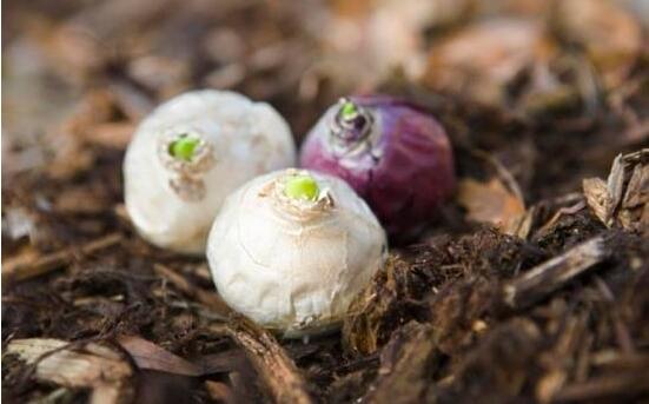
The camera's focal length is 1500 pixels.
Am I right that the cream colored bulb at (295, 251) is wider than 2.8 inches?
Nope.
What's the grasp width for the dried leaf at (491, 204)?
About 0.6 inches.
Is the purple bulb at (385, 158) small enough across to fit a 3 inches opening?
Yep.
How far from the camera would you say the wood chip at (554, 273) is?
About 15.1 inches.
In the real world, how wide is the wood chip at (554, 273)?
About 0.3 inches.
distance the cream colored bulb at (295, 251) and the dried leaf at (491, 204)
About 3.8 inches.
